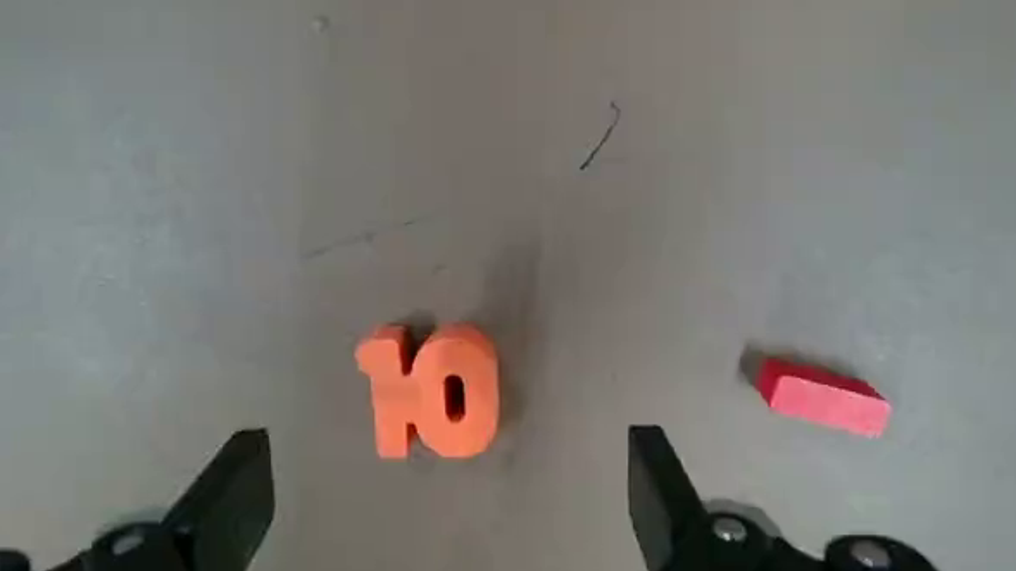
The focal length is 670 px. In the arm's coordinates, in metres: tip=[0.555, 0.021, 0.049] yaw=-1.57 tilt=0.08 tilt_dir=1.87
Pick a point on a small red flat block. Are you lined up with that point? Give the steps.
Small red flat block: pixel (823, 399)
Spot straight below the gripper: (472, 382)
Offset right in the picture ≈ 0.097 m
Offset up in the picture ≈ -0.003 m
Picture right, in the arm's axes = (cos(yaw), sin(yaw)) = (cos(-1.57), sin(-1.57)) = (0.001, -1.000)
Picture up, in the arm's axes = (-sin(yaw), cos(yaw)) = (1.000, 0.001)
Move = offset right × picture right + offset up × picture up = 0.097 × (0.001, -1.000) + (-0.003) × (1.000, 0.001) = (-0.003, -0.097) m
Goal = tip + move = (0.555, 0.021) + (-0.003, -0.097) = (0.552, -0.076) m
Length of the move = √((-0.003)² + (-0.097)²) = 0.097 m
Lined up (within 0.02 m)? 0.097 ≥ 0.02, so no
